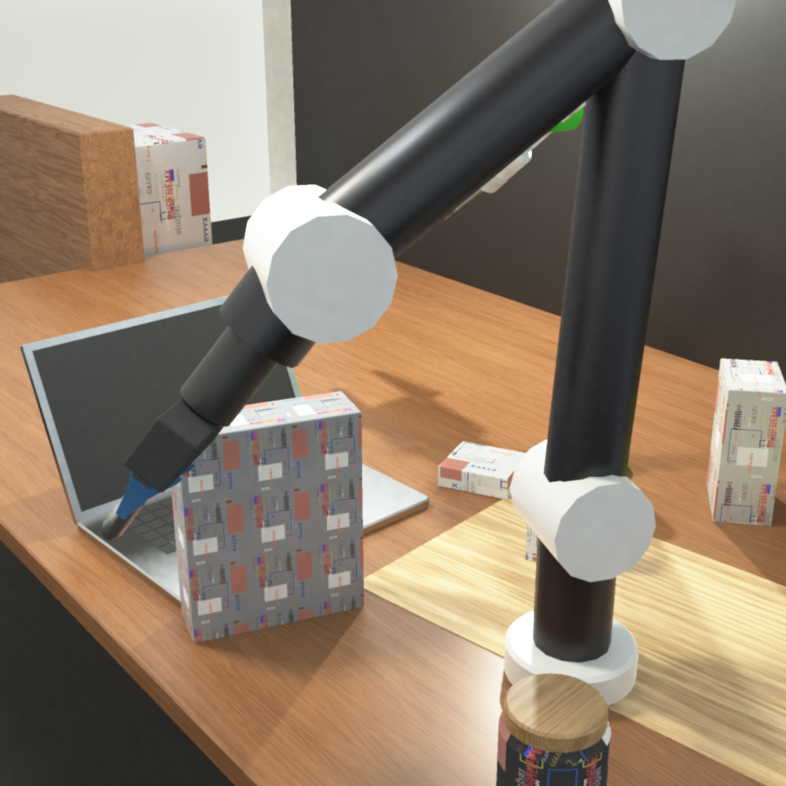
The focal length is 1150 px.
**Question:** Can you tell how far the jar at [553, 733] is from the camera?
Options: 0.76 m | 0.35 m
**Answer:** 0.76 m

**Question:** How far do you reckon the jar at [553, 733] is from the box at [273, 519]?
Options: 0.40 m | 0.79 m
**Answer:** 0.40 m

**Question:** How much distance lies between the surface at [743, 497] and the surface at [511, 165], point to point?
Options: 0.54 m | 0.81 m | 0.37 m | 0.25 m
**Answer:** 0.54 m

